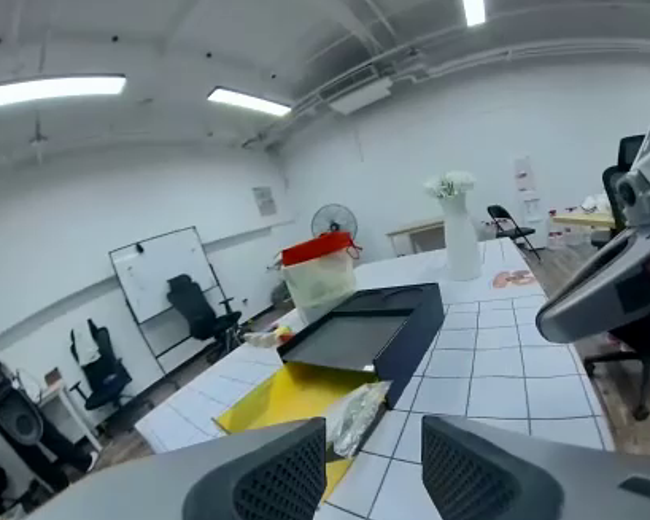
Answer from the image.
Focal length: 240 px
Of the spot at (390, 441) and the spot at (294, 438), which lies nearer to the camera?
the spot at (294, 438)
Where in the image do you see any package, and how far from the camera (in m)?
(359, 412), 0.19m
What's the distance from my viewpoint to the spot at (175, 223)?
3.30m
